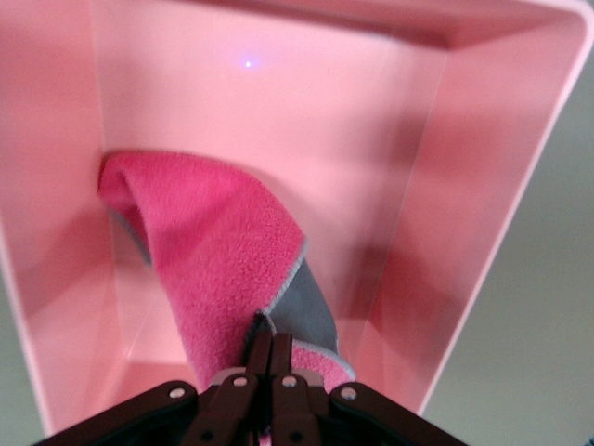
the cloth at (213, 251) ↔ the bin at (464, 186) distance (m)	0.15
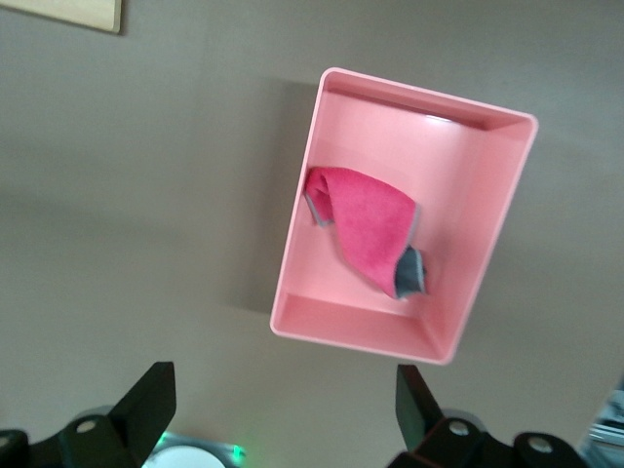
the spot at (416, 340) ↔ the cloth at (366, 233) distance (m)	0.17
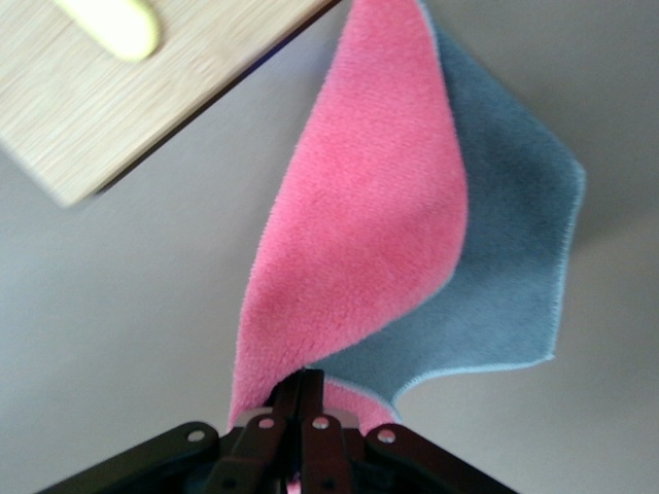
the cloth at (360, 227) ↔ the spot at (620, 43) distance (m)	0.14
